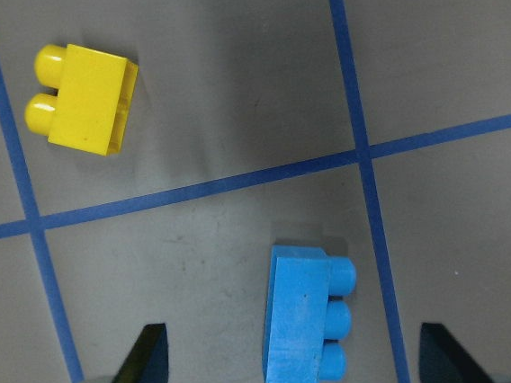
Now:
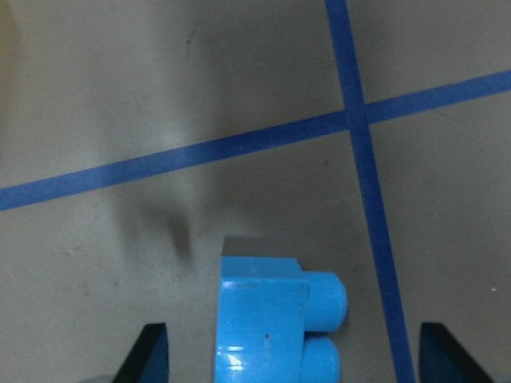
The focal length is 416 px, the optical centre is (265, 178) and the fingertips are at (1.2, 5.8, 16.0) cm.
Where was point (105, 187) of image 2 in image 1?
[199, 198]
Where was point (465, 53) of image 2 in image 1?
[435, 113]
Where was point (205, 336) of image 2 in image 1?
[260, 299]
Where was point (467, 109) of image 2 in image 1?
[437, 150]
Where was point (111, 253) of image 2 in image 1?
[201, 241]
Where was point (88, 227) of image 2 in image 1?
[187, 223]
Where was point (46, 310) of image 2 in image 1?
[156, 279]
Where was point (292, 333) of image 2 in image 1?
[321, 294]
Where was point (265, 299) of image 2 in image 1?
[304, 272]
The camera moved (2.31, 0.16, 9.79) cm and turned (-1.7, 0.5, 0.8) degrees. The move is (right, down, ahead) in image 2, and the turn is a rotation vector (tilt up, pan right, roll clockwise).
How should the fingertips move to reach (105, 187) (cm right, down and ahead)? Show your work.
In image 1: (199, 198)
Lens distortion: small
With the camera's turn undone = (199, 198) rotated by (1.7, -0.5, -0.8) degrees = (196, 187)
Parallax in x = 196 − 105 = 91 px
Pixels from centre = 196 − 265 = -69 px
Depth = (focal length × move right − pixels from centre × move ahead) ÷ parallax = (416 × 2.31 − (-69) × 9.79) ÷ 91 = (960.96 − (-675.51)) ÷ 91 = 1636.47 ÷ 91 = 18.0 cm
Right of the camera = (x − centre x) × depth ÷ focal length = (105 − 265) × 18.0 ÷ 416 = -6.9 cm
Down from the camera = (y − centre y) × depth ÷ focal length = (187 − 178) × 18.0 ÷ 416 = 0.4 cm
From the fingertips = (right, down, depth) − fingertips = (-6.9, 0.4, 18.0) − (1.2, 5.8, 16.0) = (-8.1, -5.4, 2.0) cm
Is that point where the fingertips would close? no
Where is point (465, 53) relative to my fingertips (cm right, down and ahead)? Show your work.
In image 1: (435, 113)
Lens distortion: small
With the camera's turn undone = (435, 113) rotated by (1.7, -0.5, -0.8) degrees = (431, 98)
Parallax in y = 98 − 53 = 45 px
Pixels from centre = 98 − 178 = -80 px
Depth = (focal length × move down − pixels from centre × move ahead) ÷ parallax = (416 × 0.16 − (-80) × 9.79) ÷ 45 = (66.56 − (-783.2)) ÷ 45 = 849.76 ÷ 45 = 18.9 cm
Right of the camera = (x − centre x) × depth ÷ focal length = (465 − 265) × 18.9 ÷ 416 = 9.1 cm
Down from the camera = (y − centre y) × depth ÷ focal length = (53 − 178) × 18.9 ÷ 416 = -5.7 cm
From the fingertips = (right, down, depth) − fingertips = (9.1, -5.7, 18.9) − (1.2, 5.8, 16.0) = (7.9, -11.5, 2.9) cm
Is that point where the fingertips would close? no
